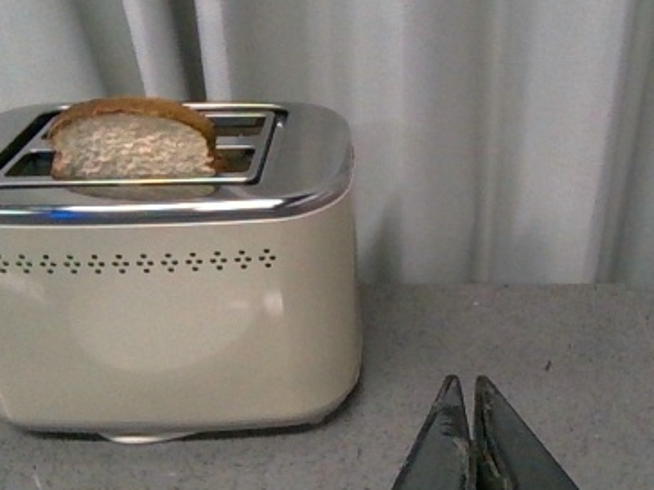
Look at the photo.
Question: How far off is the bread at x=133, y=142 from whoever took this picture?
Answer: ~15.9 inches

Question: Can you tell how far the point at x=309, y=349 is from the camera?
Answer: ~17.4 inches

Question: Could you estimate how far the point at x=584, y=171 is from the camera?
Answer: ~22.1 inches

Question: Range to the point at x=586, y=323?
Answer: ~22.3 inches

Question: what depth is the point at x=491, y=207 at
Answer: ~24.7 inches

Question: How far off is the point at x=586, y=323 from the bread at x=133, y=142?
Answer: ~14.8 inches

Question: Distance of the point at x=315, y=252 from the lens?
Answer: ~16.0 inches

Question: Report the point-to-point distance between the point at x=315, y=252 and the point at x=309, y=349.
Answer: ~2.7 inches

